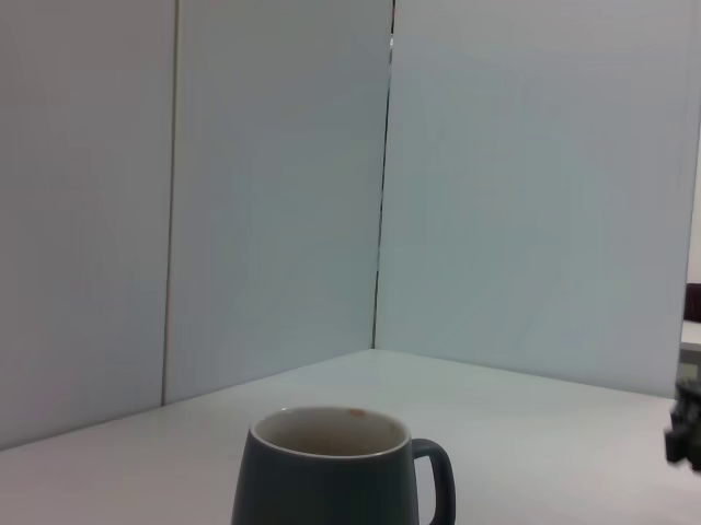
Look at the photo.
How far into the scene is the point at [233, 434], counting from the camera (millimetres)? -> Approximately 575 millimetres.
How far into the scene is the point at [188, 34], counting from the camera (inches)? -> Approximately 24.5 inches.
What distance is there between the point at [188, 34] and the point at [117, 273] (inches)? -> Approximately 9.1 inches.
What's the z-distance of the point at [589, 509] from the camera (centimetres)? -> Approximately 45.9 centimetres.
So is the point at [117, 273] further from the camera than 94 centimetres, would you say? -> Nope.
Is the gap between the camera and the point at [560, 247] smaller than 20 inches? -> Nope.
